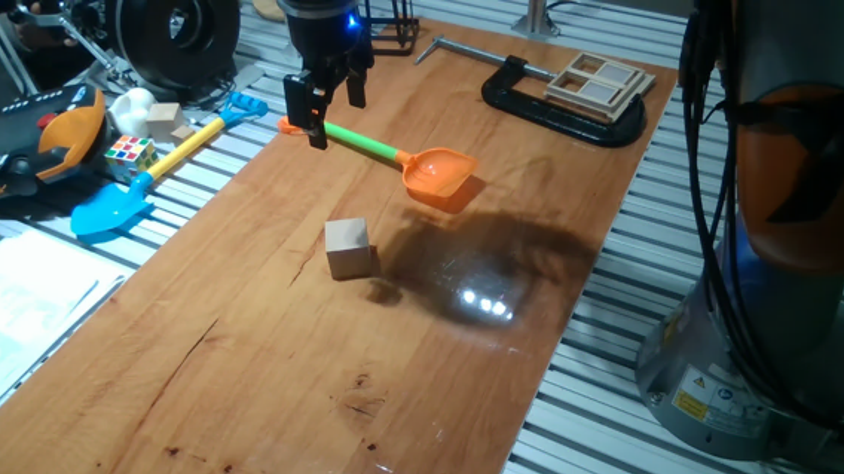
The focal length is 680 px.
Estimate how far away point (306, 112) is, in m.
0.737
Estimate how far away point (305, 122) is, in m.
0.748
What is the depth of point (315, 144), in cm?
79.3
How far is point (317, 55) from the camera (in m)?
0.723
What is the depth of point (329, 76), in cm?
75.3
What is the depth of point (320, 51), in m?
0.720
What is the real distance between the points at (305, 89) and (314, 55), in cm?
3.8
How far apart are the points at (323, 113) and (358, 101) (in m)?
0.099
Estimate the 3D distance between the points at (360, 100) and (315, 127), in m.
0.103
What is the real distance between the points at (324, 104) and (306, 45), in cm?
6.9
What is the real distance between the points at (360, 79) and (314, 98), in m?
0.089
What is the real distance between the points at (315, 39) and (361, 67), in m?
0.102
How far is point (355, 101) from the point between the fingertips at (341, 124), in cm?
4.3
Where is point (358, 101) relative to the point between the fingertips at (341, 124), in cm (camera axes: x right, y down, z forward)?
2.0, -3.2, 2.0
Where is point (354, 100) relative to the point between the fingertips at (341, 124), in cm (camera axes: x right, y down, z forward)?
1.4, -3.4, 2.2
